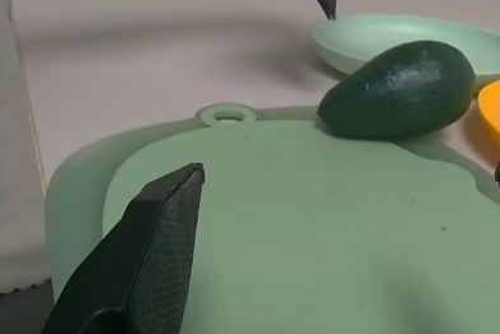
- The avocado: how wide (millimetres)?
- I'd estimate 49 millimetres.
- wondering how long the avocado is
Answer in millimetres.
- 90 millimetres.
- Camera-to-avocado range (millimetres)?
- Looks like 276 millimetres.
